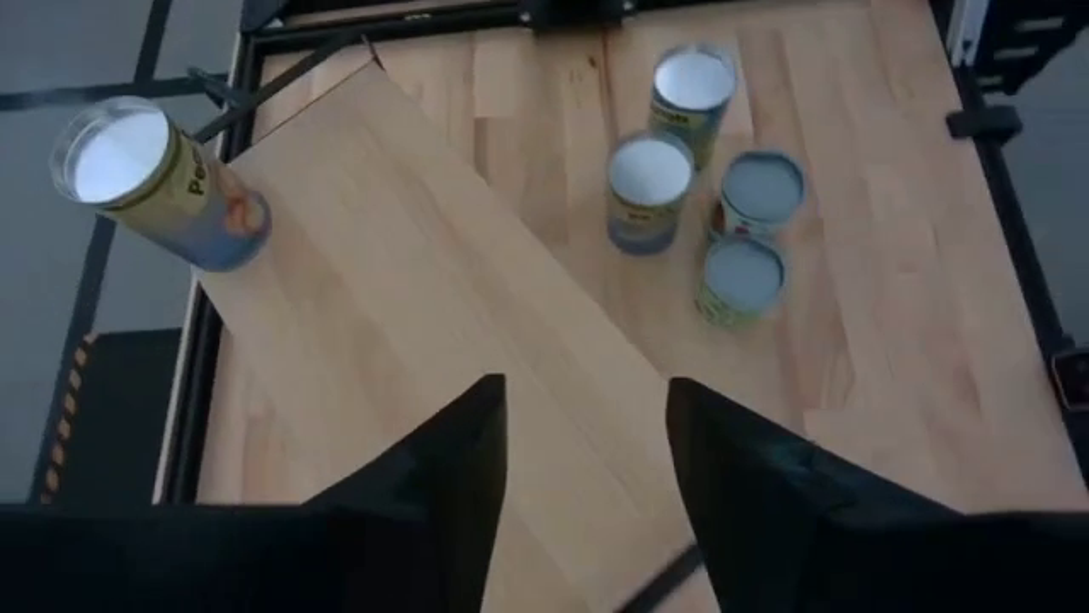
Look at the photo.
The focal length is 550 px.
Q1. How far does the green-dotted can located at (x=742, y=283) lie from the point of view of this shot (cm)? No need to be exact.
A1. 44 centimetres

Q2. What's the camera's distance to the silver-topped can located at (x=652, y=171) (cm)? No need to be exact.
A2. 42 centimetres

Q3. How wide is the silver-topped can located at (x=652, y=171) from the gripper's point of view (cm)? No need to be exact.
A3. 6 centimetres

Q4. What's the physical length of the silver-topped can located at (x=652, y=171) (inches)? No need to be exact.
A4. 4 inches

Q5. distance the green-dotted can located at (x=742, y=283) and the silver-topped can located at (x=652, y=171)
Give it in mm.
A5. 114 millimetres

